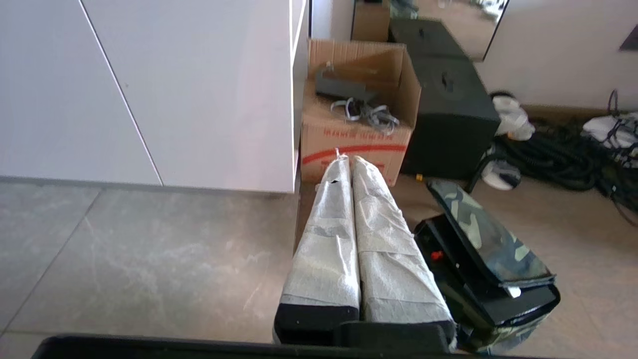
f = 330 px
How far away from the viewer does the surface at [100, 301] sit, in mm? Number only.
741
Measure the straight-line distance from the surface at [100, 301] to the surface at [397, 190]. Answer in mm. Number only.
858
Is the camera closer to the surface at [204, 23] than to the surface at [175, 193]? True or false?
True.
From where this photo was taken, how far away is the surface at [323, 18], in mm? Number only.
1086
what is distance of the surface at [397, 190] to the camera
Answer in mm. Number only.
1037
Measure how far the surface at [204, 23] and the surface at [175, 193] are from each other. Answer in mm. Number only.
585
